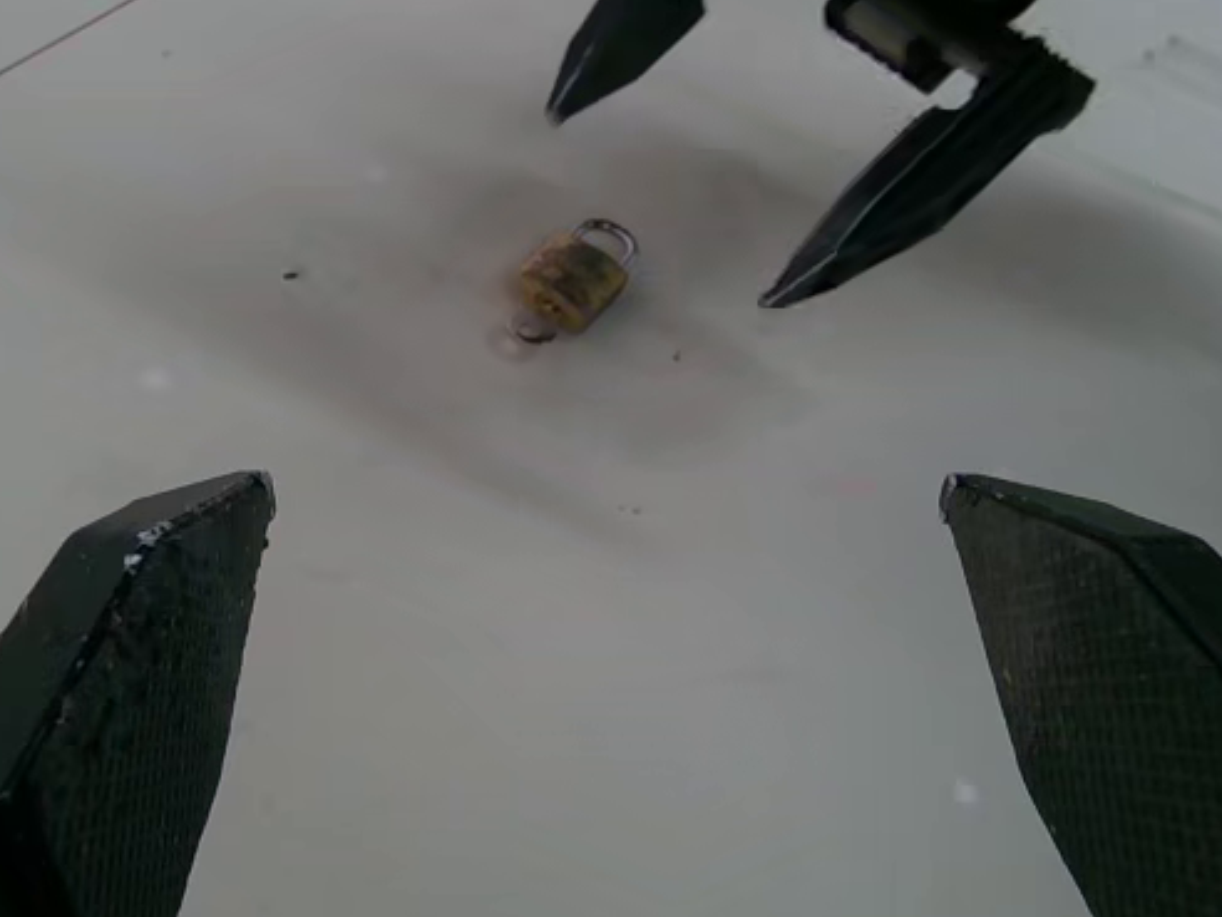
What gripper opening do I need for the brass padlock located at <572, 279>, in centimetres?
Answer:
2
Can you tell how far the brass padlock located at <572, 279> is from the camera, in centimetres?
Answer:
25
